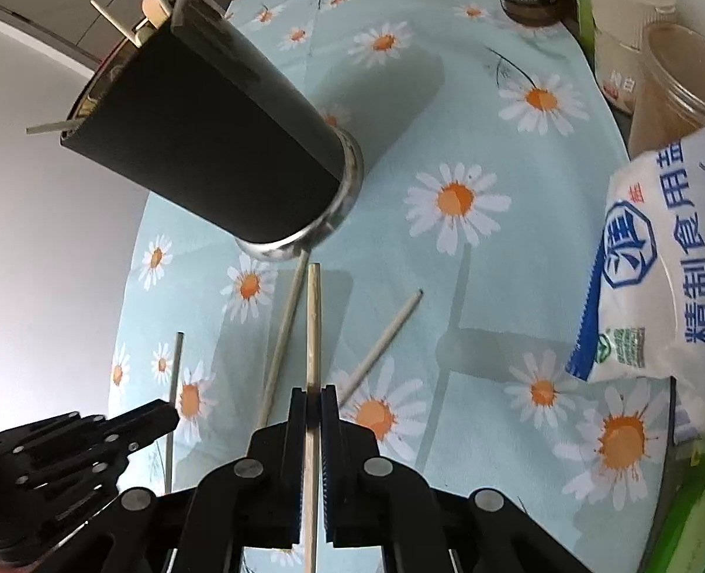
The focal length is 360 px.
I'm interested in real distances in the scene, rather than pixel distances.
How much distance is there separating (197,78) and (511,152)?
0.175 metres

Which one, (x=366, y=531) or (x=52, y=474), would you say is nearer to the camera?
(x=366, y=531)

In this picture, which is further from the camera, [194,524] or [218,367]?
[218,367]

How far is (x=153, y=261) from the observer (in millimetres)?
333

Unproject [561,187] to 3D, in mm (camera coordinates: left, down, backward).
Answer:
(-119, -57, -173)

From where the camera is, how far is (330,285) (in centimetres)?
22.4

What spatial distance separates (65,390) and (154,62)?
1427 mm

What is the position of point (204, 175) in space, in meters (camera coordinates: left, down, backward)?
(0.074, -0.058, -0.167)

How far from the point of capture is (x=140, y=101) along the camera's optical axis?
4.60 inches

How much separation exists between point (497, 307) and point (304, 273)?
0.409 feet

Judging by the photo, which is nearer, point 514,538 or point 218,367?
point 514,538

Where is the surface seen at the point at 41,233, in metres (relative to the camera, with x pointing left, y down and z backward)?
(1.145, -0.226, -0.959)

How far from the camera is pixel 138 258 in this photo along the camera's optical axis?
1.158ft

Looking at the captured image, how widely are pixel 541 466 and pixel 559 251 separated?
4.25 inches

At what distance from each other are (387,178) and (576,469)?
201mm

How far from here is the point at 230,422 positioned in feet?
0.752

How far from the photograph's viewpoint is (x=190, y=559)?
1.71 inches

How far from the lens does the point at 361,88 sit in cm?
26.4

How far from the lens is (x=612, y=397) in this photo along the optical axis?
134 mm

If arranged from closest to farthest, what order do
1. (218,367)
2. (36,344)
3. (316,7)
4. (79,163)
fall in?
(218,367), (316,7), (36,344), (79,163)

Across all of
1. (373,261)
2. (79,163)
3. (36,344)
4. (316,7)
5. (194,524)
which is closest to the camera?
(194,524)

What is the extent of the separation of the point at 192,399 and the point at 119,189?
146.0 centimetres

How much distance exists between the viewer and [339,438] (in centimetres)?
8.9
